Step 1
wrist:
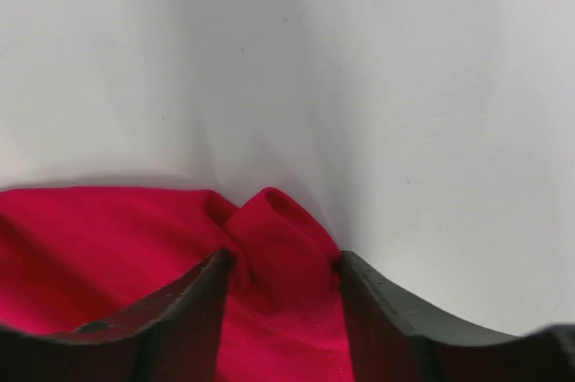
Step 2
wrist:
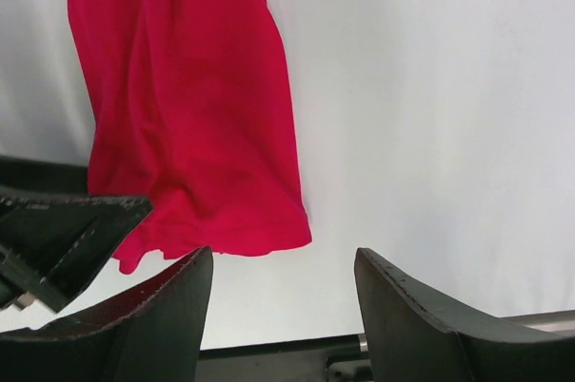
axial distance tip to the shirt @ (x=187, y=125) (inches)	5.4
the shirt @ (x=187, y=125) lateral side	left
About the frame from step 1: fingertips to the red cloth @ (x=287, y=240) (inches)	0.5
